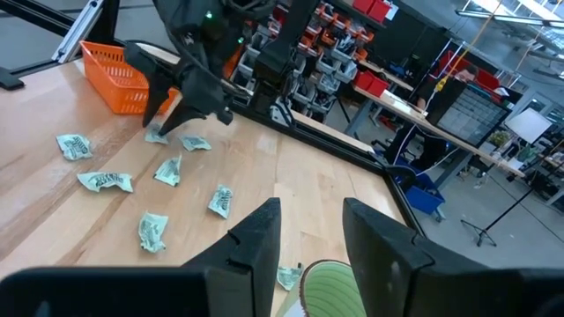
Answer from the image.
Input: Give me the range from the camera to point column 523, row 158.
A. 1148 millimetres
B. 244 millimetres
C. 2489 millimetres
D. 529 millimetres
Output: C
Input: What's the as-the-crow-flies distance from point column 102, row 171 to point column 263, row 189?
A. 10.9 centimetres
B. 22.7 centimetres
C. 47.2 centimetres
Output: B
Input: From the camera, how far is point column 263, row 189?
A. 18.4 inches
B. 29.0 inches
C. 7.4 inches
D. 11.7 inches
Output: A
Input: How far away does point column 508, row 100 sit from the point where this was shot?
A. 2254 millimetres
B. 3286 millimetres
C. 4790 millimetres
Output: A
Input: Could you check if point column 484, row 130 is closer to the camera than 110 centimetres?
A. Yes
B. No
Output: B
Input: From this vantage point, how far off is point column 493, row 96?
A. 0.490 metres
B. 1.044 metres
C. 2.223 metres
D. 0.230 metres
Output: C
